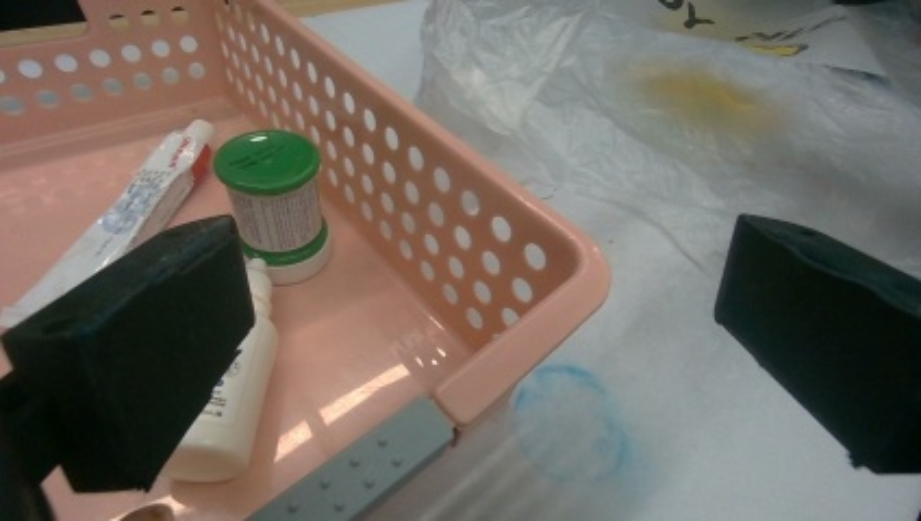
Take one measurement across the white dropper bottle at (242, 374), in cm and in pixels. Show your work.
Physical size ≈ 6.2 cm
Opposite edges: (200, 480), (271, 305)
Apparent size = sqrt((271 - 200)^2 + (480 - 305)^2) = 189 px
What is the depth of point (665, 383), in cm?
20.2
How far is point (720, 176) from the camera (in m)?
0.307
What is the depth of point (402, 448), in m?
0.088
